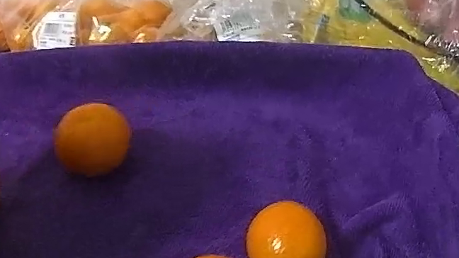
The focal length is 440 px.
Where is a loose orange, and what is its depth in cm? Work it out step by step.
Position in the image: (93, 139)
Opposite edges: (92, 103), (92, 177)
Size in pixels = 177 - 103 = 74 px
Actual size ≈ 4.0 cm
Distance = focal length · actual size / size in pixels = 440 · 4.0 / 74 = 23.8 cm
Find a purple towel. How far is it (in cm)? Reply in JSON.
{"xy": [269, 121], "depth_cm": 25.4}
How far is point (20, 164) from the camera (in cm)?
24.9
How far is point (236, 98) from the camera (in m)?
0.270
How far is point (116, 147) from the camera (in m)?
0.225
